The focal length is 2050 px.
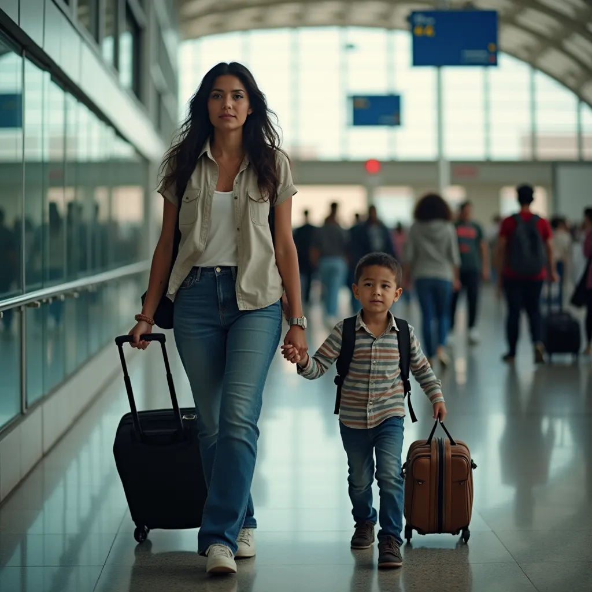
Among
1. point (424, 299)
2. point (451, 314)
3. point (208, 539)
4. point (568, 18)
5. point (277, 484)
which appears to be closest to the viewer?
point (208, 539)

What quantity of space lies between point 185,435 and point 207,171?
109cm

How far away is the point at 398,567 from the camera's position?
24.6 feet

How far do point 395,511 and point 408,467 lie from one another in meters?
0.40

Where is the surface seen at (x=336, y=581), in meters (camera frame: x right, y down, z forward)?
(0.14, 1.01, 7.22)

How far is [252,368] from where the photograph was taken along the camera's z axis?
23.5ft

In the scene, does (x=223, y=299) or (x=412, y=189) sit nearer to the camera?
(x=223, y=299)

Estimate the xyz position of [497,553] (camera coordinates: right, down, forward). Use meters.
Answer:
(0.78, 0.99, 7.91)

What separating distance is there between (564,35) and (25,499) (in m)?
65.1

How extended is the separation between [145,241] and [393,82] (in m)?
41.6

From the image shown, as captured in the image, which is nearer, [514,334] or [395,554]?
[395,554]

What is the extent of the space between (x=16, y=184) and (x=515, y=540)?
4117mm

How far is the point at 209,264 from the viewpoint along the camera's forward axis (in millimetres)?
7340

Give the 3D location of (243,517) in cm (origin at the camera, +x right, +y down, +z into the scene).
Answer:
(-19, 79, 730)

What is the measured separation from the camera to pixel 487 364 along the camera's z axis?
20.9 metres

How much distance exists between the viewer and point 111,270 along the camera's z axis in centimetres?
2195

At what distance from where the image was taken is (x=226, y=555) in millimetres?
7051

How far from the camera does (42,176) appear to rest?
13086 mm

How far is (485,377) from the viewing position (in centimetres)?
1880

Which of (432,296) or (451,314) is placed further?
(451,314)

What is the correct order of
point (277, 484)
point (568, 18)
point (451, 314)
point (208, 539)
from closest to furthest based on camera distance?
point (208, 539) → point (277, 484) → point (451, 314) → point (568, 18)

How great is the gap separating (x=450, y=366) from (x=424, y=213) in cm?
167

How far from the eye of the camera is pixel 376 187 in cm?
7175
